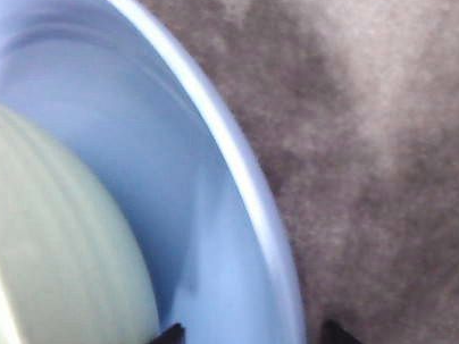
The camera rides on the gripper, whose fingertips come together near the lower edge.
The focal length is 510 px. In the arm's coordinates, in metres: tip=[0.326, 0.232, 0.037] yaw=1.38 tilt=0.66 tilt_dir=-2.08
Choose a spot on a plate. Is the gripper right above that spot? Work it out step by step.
Plate: at (209, 232)
Going straight down, the gripper lands at: (261, 338)
Gap right in the image ≈ -0.016 m
Gap up in the image ≈ 0.024 m
Image right, in the arm's axes = (cos(yaw), sin(yaw)) = (cos(1.38), sin(1.38)) = (0.190, 0.982)
Image up, in the arm's axes = (-sin(yaw), cos(yaw)) = (-0.982, 0.190)
Move = gap right × image right + gap up × image up = -0.016 × (0.190, 0.982) + 0.024 × (-0.982, 0.190) = (-0.027, -0.011) m
New position = tip + move = (0.326, 0.232) + (-0.027, -0.011) = (0.299, 0.221) m
Length of the move = √((-0.027)² + (-0.011)²) = 0.029 m
Lined up (within 0.02 m)? 0.029 ≥ 0.02, so no
